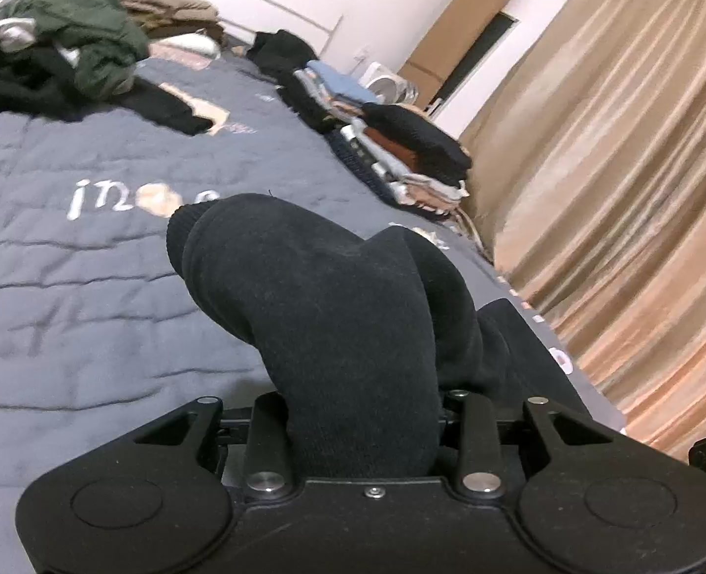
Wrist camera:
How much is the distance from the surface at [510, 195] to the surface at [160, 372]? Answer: 149.9 centimetres
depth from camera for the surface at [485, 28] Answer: 150.5 centimetres
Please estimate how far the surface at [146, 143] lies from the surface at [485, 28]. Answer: 185.7 centimetres
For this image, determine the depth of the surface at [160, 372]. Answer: 23.7 centimetres
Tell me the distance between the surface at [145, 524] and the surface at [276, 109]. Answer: 105.9 centimetres
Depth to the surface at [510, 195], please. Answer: 142.2 centimetres
